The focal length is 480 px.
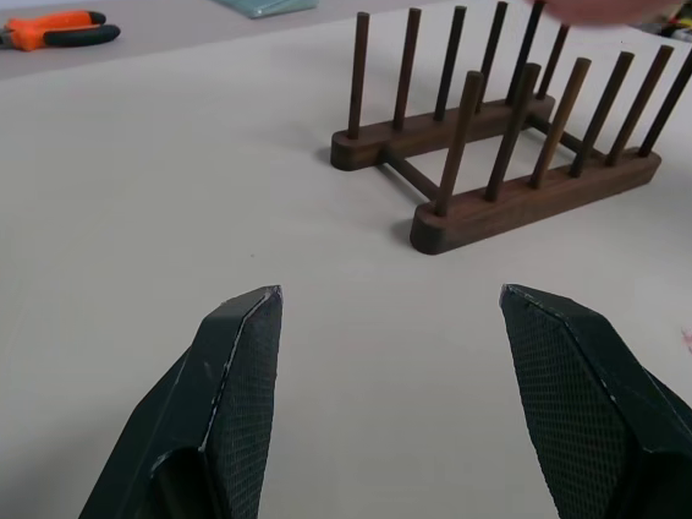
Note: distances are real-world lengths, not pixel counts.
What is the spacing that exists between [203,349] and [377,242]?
19.4cm

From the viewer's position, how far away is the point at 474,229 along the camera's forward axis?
0.860ft

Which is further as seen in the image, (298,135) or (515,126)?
(298,135)

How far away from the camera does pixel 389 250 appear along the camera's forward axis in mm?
255

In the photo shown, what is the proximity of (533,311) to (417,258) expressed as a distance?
0.164m

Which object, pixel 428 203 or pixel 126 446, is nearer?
pixel 126 446

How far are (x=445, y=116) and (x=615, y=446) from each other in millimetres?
317

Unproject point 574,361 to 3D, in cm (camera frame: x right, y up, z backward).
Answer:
(3.4, -1.5, -7.2)

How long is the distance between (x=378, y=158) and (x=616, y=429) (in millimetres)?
273

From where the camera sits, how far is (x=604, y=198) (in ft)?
1.037

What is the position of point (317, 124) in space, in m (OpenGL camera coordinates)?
(-0.021, 0.100, -0.359)

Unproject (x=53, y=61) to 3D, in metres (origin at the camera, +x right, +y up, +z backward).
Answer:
(-0.254, 0.171, -0.415)

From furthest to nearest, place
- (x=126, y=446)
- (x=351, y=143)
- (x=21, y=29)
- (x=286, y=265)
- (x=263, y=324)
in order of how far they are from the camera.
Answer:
(x=21, y=29), (x=351, y=143), (x=286, y=265), (x=263, y=324), (x=126, y=446)

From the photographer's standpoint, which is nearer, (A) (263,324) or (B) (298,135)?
(A) (263,324)

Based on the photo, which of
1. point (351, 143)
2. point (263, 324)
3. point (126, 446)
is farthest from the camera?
point (351, 143)

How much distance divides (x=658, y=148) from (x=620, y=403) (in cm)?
39.3

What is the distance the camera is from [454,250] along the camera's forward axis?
0.261 metres

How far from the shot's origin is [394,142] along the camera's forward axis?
1.050 ft

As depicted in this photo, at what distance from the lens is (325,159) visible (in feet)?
1.056

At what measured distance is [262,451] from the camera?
8.2cm

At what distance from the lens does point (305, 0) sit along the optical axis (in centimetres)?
58.9

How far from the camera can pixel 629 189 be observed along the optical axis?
0.326m
